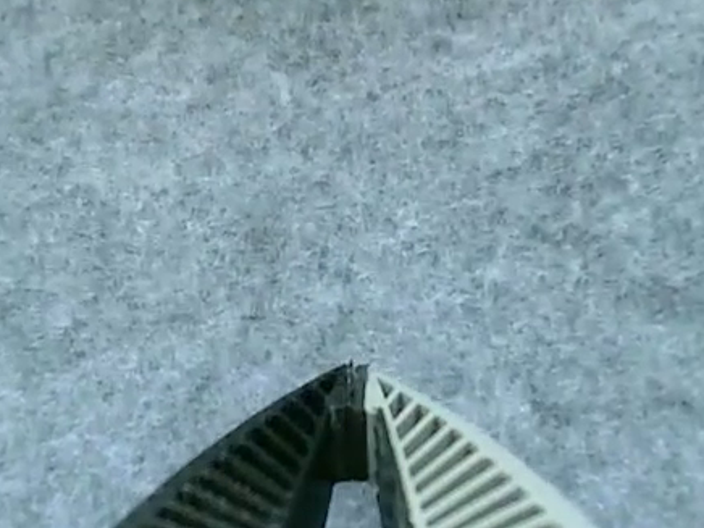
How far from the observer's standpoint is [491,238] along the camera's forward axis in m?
0.126

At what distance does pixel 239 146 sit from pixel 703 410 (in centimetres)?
9.2

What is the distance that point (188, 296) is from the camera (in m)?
0.133

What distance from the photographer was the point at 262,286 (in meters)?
0.131

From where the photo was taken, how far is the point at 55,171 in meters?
0.138

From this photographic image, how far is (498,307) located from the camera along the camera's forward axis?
12.5cm

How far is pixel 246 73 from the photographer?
134 millimetres

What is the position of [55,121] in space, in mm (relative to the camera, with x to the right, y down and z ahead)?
(-55, -26, 139)

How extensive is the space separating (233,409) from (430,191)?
5.2 centimetres

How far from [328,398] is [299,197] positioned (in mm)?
37

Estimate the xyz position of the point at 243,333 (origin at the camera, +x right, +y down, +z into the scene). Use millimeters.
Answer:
(-19, 12, 131)

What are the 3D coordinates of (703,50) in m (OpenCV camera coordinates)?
(0.060, -0.036, 0.123)

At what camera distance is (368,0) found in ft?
0.433

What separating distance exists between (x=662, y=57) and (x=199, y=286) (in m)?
0.090

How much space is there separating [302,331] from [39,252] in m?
0.051

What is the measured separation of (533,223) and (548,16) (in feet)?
0.119

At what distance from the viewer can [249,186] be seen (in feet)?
0.436

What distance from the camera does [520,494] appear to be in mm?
92
